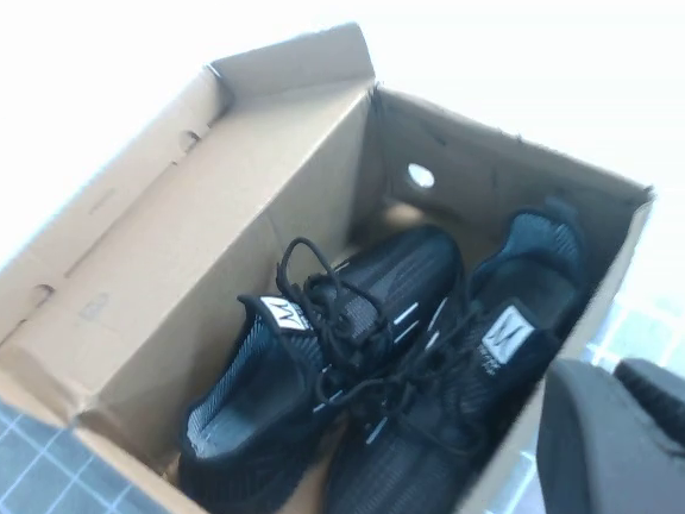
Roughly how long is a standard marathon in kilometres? About 42 kilometres.
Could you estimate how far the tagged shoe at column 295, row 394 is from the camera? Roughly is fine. 18 inches
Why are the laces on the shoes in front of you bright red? The laces aren't bright red; they are black.
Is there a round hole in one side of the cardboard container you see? Yes, there is.
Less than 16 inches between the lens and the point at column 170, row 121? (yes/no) No
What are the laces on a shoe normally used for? They are used to tighten the shoe and hold it securely on the foot.
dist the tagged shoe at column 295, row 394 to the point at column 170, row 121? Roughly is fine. 11 inches
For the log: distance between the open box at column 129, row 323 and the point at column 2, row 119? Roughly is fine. 7 inches
